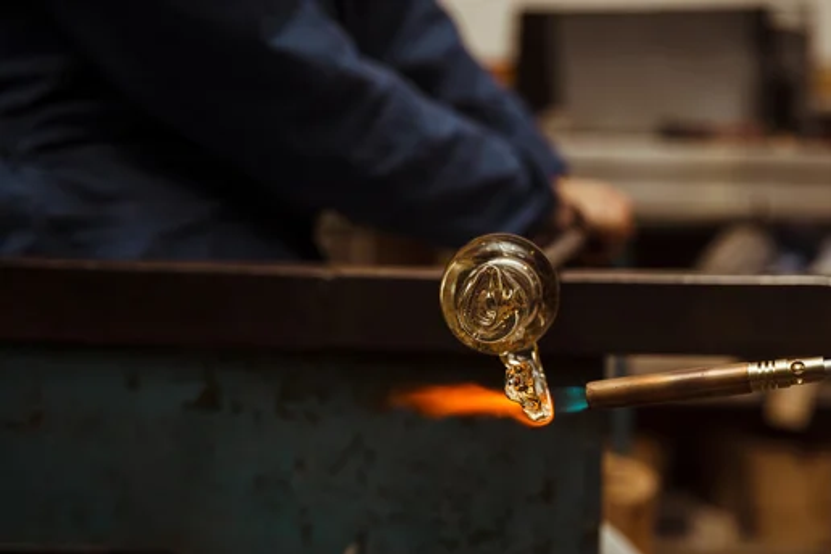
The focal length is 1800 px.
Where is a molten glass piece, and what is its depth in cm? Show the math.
Pixel: (504, 311)
Opposite edges: (482, 237), (541, 424)
Apparent size = sqrt((541 - 482)**2 + (424 - 237)**2) = 196 px
Actual size ~ 12.1 cm
Distance from the camera = focal length * actual size / apparent size = 1800 * 12.1 / 196 = 111.1 cm
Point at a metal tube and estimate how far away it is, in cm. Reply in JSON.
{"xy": [743, 384], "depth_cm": 109.6}
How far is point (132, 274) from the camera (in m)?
1.402
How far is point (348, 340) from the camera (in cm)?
140.2
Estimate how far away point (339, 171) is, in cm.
150.6
